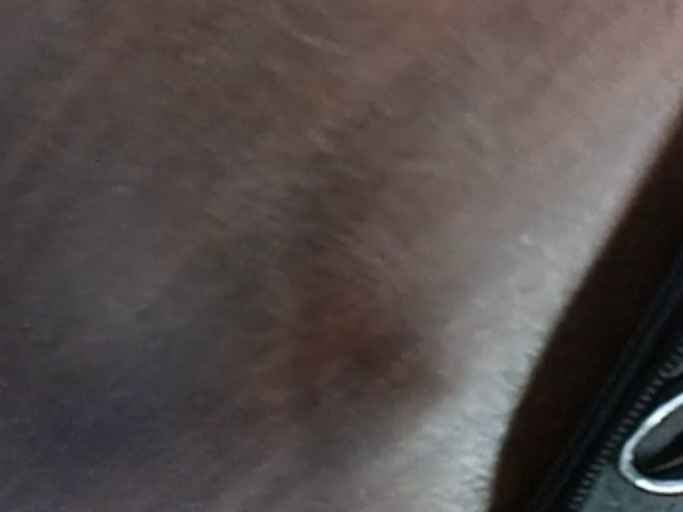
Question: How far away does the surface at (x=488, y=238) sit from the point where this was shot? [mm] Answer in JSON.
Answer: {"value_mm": 112}

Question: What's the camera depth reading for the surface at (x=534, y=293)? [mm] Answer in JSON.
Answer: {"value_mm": 115}

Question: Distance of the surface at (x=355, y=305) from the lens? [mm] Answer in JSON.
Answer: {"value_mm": 115}

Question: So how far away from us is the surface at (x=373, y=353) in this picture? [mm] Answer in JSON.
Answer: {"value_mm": 117}

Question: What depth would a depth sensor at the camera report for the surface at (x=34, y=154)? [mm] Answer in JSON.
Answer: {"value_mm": 108}

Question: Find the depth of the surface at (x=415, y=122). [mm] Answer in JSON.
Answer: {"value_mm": 108}

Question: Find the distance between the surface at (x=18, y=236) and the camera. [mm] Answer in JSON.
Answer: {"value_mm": 112}

